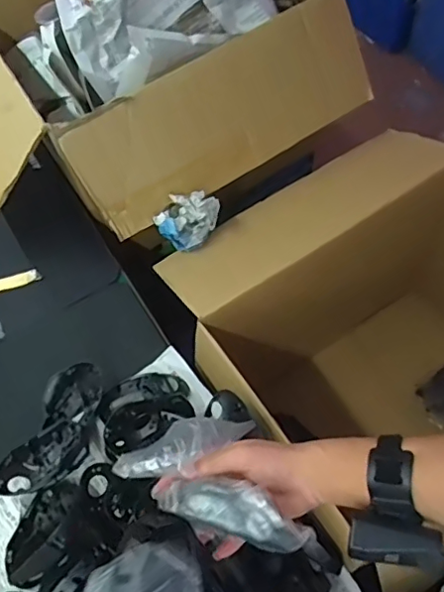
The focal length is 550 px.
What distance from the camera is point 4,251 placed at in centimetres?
88.3

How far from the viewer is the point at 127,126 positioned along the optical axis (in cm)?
78.3

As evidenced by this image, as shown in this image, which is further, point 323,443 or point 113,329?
point 113,329

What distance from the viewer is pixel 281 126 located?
855 millimetres

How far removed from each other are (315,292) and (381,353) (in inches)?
7.16

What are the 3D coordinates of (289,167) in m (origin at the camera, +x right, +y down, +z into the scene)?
(0.156, -0.295, 1.259)

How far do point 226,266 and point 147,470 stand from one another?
0.46m

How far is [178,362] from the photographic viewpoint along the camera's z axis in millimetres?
760

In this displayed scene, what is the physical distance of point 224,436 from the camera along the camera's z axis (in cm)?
53.4

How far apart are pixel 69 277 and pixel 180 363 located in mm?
236

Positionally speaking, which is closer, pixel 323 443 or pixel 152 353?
pixel 323 443

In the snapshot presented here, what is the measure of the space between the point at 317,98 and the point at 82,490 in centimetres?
65.9

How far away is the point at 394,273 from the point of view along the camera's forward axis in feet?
3.36

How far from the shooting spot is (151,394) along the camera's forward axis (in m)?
0.72

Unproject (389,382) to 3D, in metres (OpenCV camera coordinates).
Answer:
(0.341, 0.175, 1.110)

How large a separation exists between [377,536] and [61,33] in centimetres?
83.5

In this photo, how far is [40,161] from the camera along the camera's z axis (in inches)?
38.12

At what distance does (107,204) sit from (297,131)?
0.32m

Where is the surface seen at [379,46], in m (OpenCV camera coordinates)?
(0.599, -0.952, 2.092)

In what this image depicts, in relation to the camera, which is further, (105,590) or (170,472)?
(170,472)

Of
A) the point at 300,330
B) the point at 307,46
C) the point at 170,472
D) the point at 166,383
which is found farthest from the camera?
the point at 300,330

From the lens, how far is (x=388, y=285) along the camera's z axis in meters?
1.04

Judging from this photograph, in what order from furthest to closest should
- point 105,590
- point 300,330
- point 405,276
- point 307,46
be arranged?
point 300,330 > point 405,276 > point 307,46 > point 105,590
